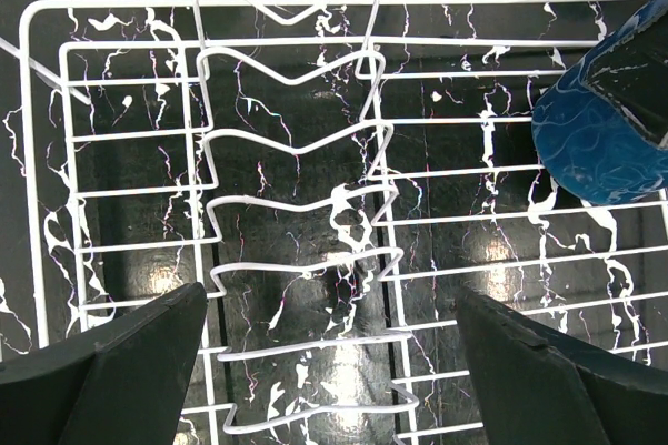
<question>Is the glossy dark blue tumbler at (614, 122) to the right of the dish rack at (366, 61) or to the left of it, in the image? Format: JSON</question>
<answer>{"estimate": "right"}</answer>
<question>If the gripper moves 30 centimeters forward, will its fingertips undershoot the dish rack at (366, 61)? Format: JSON</question>
<answer>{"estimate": false}</answer>
